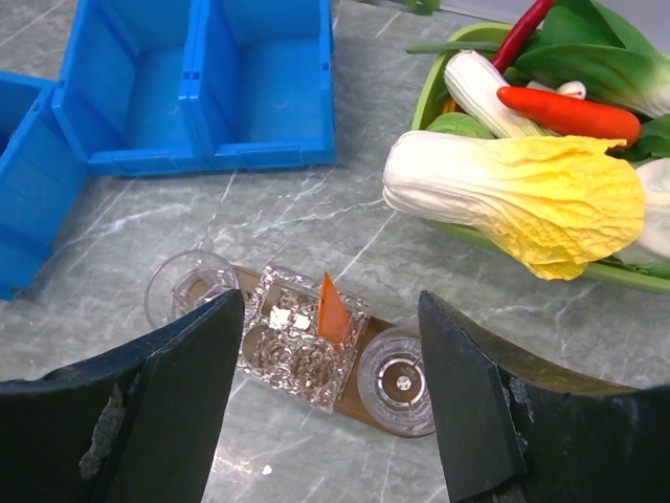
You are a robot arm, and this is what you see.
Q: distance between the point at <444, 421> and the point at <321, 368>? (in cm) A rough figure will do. Approx. 24 centimeters
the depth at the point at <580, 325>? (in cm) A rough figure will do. Approx. 44 centimeters
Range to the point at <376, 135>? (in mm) Approx. 539 millimeters
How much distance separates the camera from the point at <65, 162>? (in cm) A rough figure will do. Approx. 49 centimeters
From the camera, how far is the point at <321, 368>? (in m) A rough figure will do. Approx. 0.34 meters
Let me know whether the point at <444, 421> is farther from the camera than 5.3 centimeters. Yes
